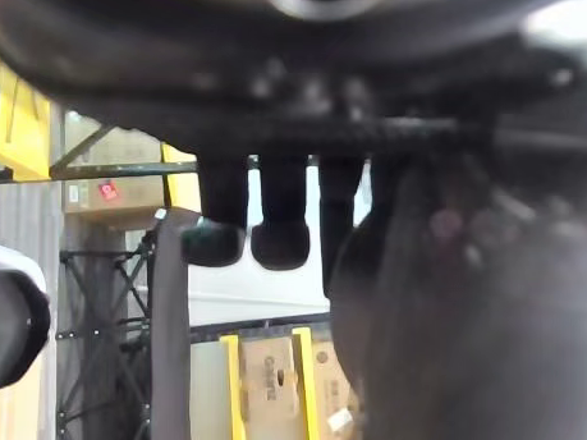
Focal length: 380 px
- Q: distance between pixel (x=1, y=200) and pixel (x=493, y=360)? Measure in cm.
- 165.2 centimeters.
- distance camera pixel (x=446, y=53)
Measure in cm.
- 4.7 centimeters.
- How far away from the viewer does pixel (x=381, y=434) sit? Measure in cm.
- 6.1 centimeters.
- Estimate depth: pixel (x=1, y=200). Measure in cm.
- 133.7 centimeters.
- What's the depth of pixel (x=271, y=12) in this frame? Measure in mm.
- 46 millimeters.
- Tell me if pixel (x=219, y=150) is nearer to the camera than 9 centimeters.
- Yes.
